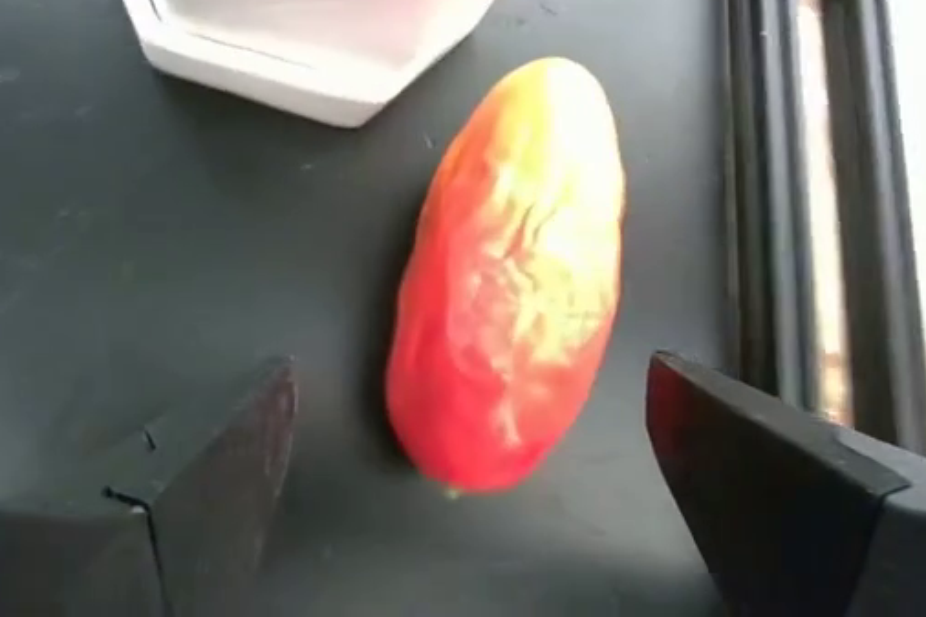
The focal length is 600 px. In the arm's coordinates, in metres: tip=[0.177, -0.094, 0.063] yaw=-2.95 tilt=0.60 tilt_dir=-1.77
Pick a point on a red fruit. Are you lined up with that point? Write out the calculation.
Red fruit: pixel (509, 281)
Spot straight below the gripper: (435, 386)
Offset right in the picture ≈ 0.016 m
Offset up in the picture ≈ 0.023 m
Picture right, in the arm's axes = (cos(yaw), sin(yaw)) = (cos(-2.95), sin(-2.95)) = (-0.982, -0.190)
Picture up, in the arm's axes = (-sin(yaw), cos(yaw)) = (0.190, -0.982)
Move = offset right × picture right + offset up × picture up = 0.016 × (-0.982, -0.190) + 0.023 × (0.190, -0.982) = (-0.011, -0.026) m
Target = tip + move = (0.177, -0.094) + (-0.011, -0.026) = (0.166, -0.120) m
Distance to move = √((-0.011)² + (-0.026)²) = 0.028 m
Lined up (within 0.02 m)? 0.028 ≥ 0.02, so no
